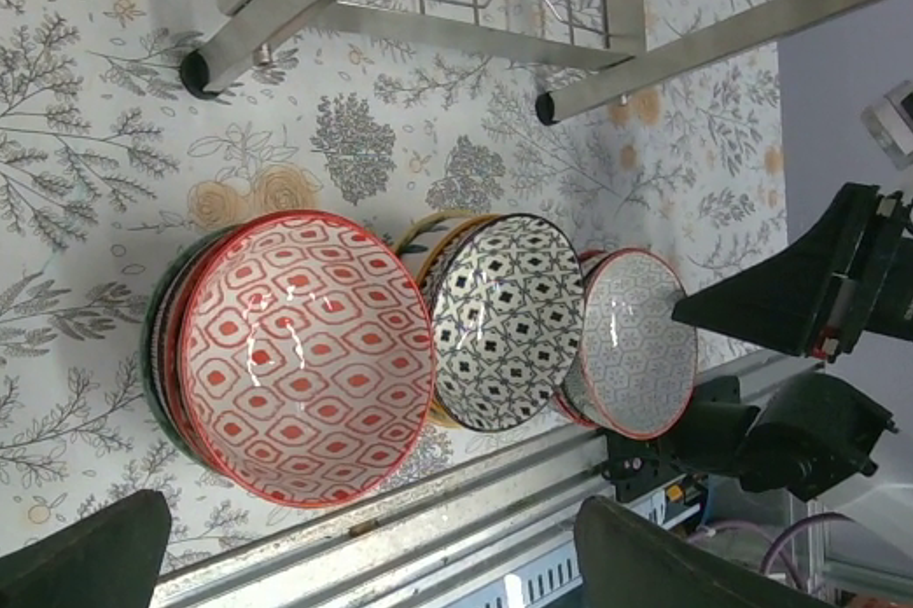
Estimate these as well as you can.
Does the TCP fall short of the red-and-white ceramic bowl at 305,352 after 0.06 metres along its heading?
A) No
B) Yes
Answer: B
